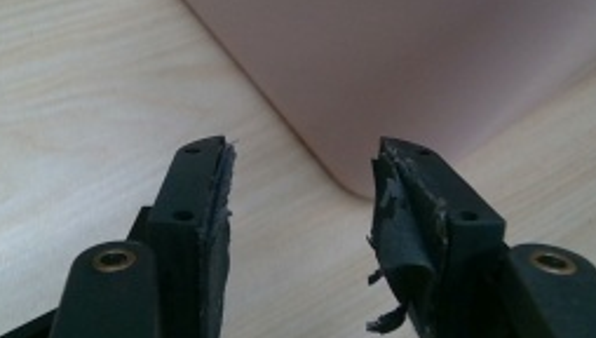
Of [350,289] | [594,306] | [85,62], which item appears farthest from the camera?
[85,62]

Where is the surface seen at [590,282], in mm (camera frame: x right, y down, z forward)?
(38, 15, 70)

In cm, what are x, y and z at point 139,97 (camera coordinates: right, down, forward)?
(-5.8, -2.6, 18.1)

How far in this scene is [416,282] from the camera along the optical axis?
0.083 meters

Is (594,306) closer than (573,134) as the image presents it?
Yes

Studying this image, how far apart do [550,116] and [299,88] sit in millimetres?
113

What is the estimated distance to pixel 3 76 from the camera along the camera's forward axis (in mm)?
174

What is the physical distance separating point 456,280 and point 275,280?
8.8 centimetres

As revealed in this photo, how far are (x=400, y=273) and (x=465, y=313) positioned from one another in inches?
0.44

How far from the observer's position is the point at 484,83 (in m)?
0.126

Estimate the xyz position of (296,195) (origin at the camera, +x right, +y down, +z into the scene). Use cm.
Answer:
(-0.1, 0.9, 17.6)

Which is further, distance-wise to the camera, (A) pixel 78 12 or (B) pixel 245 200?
(A) pixel 78 12

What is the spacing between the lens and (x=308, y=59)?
158 millimetres

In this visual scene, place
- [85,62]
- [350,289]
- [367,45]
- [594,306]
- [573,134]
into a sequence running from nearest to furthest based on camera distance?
[594,306]
[367,45]
[350,289]
[85,62]
[573,134]

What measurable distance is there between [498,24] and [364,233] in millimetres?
85

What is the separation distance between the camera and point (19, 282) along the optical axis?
0.143 metres

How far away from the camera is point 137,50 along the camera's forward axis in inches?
7.53

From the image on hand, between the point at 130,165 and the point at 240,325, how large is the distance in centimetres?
6.4

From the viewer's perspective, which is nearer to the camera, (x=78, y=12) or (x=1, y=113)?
(x=1, y=113)

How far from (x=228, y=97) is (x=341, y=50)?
2.41 inches

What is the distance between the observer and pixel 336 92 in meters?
0.154

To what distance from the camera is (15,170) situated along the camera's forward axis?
158mm

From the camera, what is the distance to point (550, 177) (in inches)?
7.91
